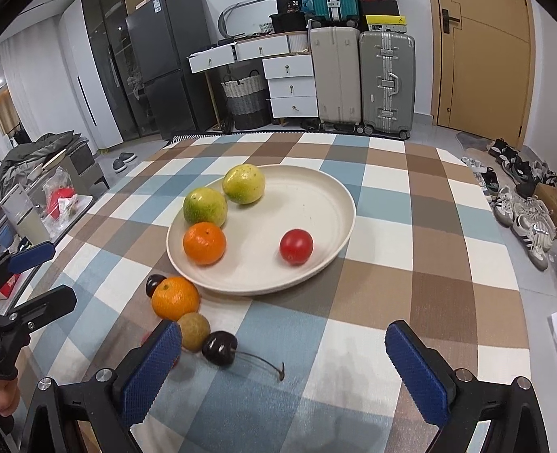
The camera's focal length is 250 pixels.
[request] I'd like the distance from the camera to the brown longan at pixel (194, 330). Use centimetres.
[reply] 16.2 centimetres, roughly.
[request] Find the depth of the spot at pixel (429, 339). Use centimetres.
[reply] It's about 14.8 centimetres away.
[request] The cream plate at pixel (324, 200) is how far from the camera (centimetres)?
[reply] Roughly 28.3 centimetres.
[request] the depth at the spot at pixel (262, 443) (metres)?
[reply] About 0.114 metres from the camera.
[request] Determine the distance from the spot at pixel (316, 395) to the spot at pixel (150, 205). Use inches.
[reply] It's about 13.9 inches.
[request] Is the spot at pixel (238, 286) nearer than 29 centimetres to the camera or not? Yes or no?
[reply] Yes.
